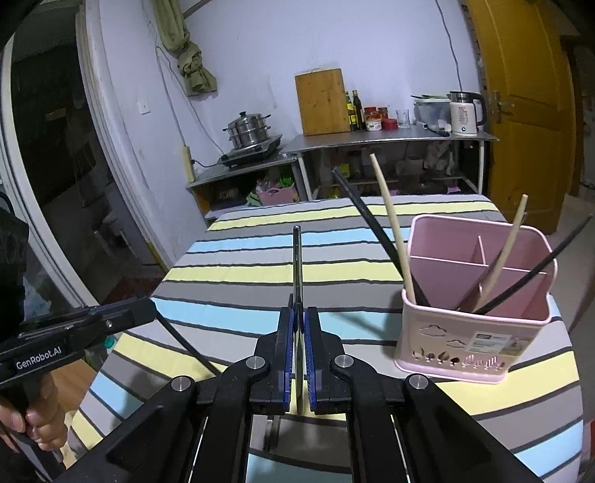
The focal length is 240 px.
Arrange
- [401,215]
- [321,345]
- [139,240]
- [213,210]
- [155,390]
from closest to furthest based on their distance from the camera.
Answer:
1. [321,345]
2. [155,390]
3. [401,215]
4. [213,210]
5. [139,240]

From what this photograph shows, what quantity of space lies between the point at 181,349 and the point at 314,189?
1.27m

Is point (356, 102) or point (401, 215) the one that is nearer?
point (401, 215)

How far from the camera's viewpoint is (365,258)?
393mm

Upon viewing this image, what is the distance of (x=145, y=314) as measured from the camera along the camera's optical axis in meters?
0.14

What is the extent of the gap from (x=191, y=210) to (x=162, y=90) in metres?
0.85

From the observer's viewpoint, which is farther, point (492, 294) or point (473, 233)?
point (473, 233)

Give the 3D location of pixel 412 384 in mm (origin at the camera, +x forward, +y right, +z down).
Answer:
(61, 38, 46)

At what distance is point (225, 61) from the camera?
1.31m

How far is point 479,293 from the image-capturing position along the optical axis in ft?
0.54

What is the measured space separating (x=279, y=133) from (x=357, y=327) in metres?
1.58

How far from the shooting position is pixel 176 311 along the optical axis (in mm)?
393

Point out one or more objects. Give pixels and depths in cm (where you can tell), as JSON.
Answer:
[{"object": "kettle", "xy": [463, 111], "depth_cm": 83.9}, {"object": "thin metal utensil", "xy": [298, 262]}, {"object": "pink utensil holder", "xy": [476, 335], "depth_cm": 14.7}]

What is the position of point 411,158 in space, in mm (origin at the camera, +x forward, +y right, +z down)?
(1364, 738, -544)

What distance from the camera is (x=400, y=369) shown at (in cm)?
22.2

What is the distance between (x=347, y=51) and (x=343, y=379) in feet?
5.57

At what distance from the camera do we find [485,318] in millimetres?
134

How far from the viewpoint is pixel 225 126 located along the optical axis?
1.61 meters
